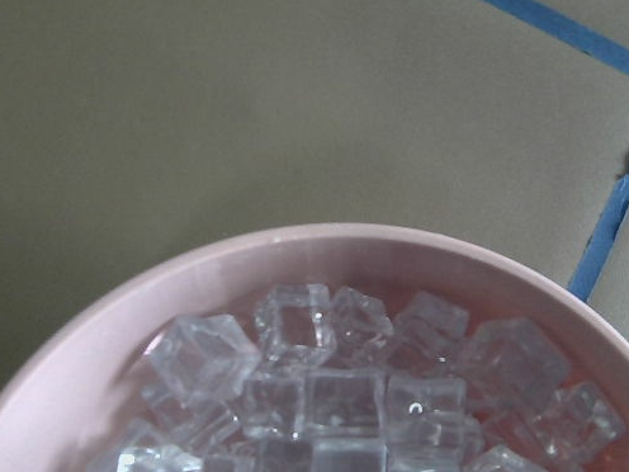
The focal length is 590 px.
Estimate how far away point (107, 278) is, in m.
0.24
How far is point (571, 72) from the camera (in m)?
0.25
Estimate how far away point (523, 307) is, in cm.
16.8
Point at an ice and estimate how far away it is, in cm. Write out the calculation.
Location: (292, 319)
Edges: (295, 284), (295, 363)
Span in pixels = 363 - 284 = 79 px
Physical span ≈ 2.5 cm
Distance from the camera = focal length * physical span / span in pixels = 590 * 2.5 / 79 = 18.7 cm
